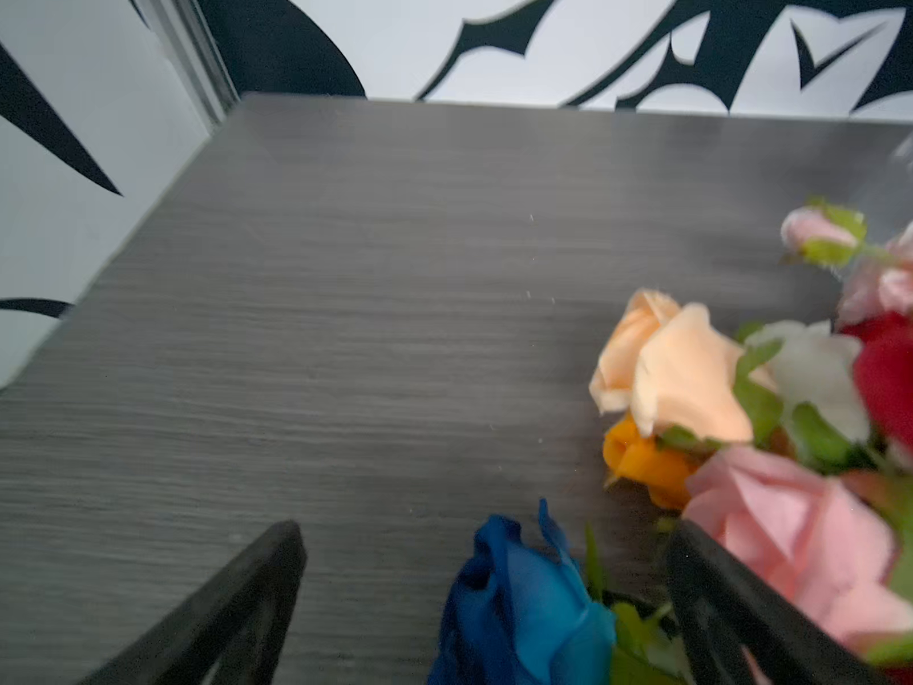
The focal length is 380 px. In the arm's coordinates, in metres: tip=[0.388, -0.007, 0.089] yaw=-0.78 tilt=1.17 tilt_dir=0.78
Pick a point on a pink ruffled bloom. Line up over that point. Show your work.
Pink ruffled bloom: at (786, 517)
Where the gripper would land: (472, 595)
Error right in the image ≈ 0.081 m
Error up in the image ≈ 0.007 m
Image right, in the arm's axes = (cos(yaw), sin(yaw)) = (cos(-0.78), sin(-0.78)) = (0.711, -0.703)
Image up, in the arm's axes = (-sin(yaw), cos(yaw)) = (0.703, 0.711)
Move = error right × image right + error up × image up = 0.081 × (0.711, -0.703) + 0.007 × (0.703, 0.711) = (0.063, -0.052) m
Goal = tip + move = (0.388, -0.007) + (0.063, -0.052) = (0.451, -0.059) m
Length of the move = √(0.063² + (-0.052)²) = 0.082 m
Lined up to begin with (within 0.02 m)? 0.082 ≥ 0.02, so no
